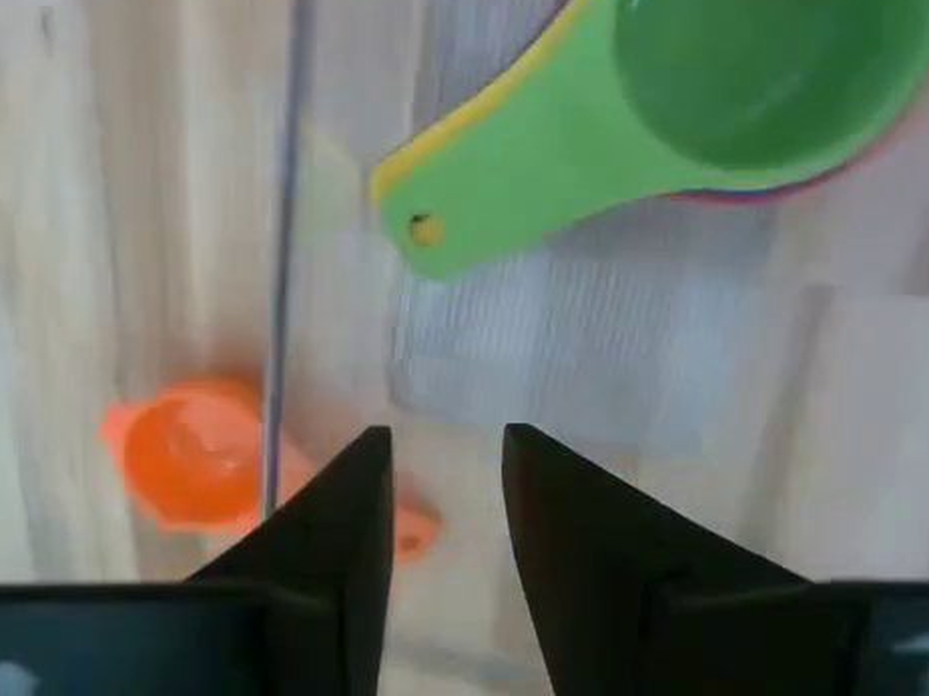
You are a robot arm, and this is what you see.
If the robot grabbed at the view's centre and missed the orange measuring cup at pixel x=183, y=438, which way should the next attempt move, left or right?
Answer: left
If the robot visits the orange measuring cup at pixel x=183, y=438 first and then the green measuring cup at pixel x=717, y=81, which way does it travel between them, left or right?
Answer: right
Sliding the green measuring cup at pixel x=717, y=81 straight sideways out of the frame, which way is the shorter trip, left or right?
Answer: right
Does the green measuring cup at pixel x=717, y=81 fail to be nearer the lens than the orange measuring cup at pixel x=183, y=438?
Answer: no
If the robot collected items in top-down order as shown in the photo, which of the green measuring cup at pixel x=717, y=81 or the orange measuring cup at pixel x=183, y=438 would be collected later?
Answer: the orange measuring cup
